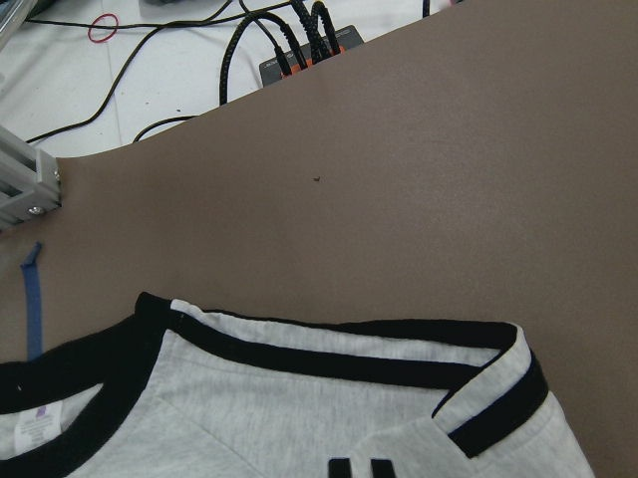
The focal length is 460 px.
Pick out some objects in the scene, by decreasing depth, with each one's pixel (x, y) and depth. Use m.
blue tape strip: [29, 268]; 0.286 m
gray metal frame: [29, 175]; 0.273 m

